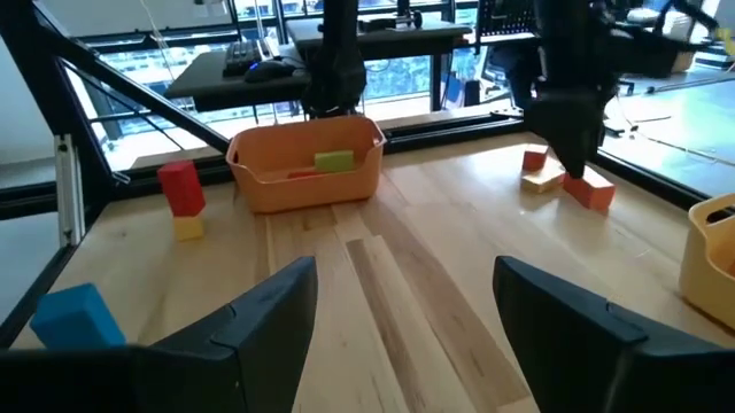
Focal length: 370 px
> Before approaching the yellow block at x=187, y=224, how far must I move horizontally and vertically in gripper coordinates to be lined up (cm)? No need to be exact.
The gripper should go 24 cm to the left and 12 cm down.
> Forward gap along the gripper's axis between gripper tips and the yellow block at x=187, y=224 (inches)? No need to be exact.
Still 13 in.
